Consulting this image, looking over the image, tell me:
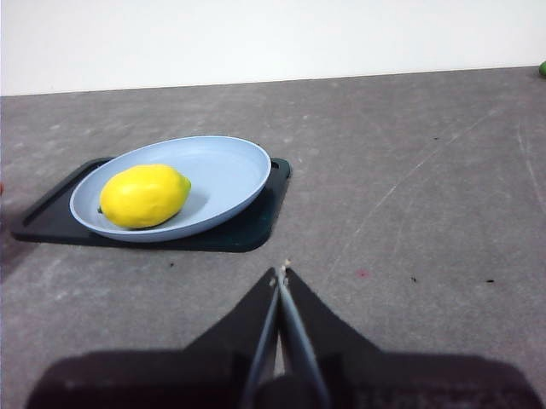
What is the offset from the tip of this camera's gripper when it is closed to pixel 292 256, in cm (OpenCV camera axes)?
(0.9, 1.5, 19.9)

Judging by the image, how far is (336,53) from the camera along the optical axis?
2.359ft

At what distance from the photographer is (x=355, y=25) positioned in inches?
27.10

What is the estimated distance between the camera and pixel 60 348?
10.47 inches

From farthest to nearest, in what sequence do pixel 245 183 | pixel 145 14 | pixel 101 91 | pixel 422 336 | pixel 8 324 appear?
pixel 101 91, pixel 145 14, pixel 245 183, pixel 8 324, pixel 422 336

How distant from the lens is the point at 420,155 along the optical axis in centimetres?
44.6

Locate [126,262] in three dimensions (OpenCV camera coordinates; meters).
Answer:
(-0.134, 0.052, 0.337)

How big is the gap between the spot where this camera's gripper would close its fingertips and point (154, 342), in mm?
177

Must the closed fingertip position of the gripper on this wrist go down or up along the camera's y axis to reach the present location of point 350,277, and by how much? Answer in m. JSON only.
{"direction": "down", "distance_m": 0.027}

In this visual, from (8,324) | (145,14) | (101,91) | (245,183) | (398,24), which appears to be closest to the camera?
(8,324)

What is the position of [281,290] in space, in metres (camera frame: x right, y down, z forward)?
(0.001, 0.025, 0.110)

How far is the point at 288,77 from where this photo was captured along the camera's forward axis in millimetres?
756

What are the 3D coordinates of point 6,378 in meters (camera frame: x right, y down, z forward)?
(-0.178, 0.115, 0.249)

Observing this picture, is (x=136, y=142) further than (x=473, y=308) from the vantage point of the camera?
Yes

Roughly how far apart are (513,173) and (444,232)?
0.130m

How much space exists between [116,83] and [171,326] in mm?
695

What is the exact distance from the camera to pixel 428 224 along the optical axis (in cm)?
33.9

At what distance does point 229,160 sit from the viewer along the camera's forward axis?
448mm

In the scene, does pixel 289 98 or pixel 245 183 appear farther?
pixel 289 98

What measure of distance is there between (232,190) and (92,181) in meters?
0.149

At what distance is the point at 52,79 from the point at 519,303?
92.7 cm

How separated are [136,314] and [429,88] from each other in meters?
0.565

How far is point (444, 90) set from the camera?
615 millimetres

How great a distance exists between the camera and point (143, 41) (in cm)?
75.7

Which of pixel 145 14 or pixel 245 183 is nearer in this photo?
pixel 245 183

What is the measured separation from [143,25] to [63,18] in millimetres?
164

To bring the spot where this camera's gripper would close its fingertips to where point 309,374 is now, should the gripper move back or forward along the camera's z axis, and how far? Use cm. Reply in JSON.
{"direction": "back", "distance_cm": 4.2}
